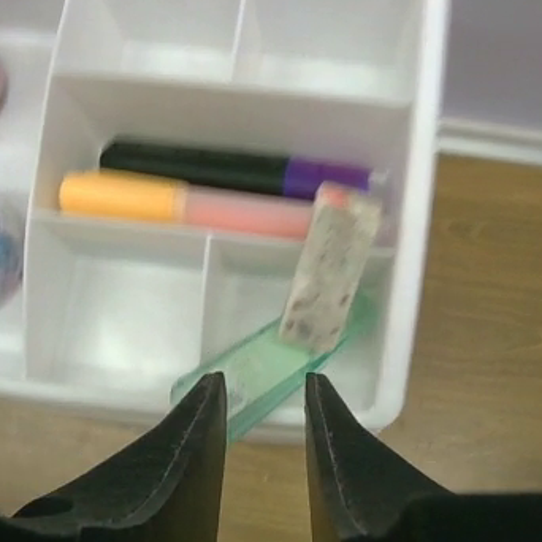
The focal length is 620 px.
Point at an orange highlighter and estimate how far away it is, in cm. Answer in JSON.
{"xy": [129, 195], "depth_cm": 21.8}
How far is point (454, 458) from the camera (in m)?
0.429
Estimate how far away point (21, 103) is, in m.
0.272
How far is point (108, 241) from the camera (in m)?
0.237
